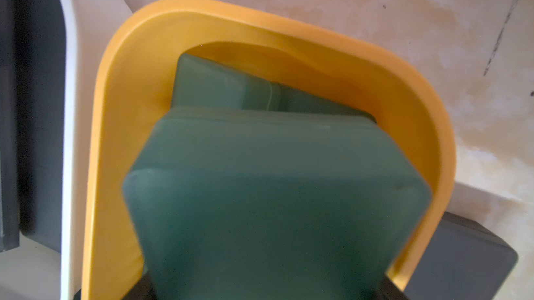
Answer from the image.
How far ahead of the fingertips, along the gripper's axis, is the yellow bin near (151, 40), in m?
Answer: 0.056
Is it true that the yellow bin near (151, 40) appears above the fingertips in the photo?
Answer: yes
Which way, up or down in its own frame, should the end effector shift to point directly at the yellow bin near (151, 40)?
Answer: up
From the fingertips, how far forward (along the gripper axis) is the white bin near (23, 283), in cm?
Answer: 5.1
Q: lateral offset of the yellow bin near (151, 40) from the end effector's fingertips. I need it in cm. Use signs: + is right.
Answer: -5.5
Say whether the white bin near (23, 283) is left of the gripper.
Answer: yes
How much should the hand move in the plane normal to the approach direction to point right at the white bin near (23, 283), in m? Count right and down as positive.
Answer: (-0.201, 0.096)
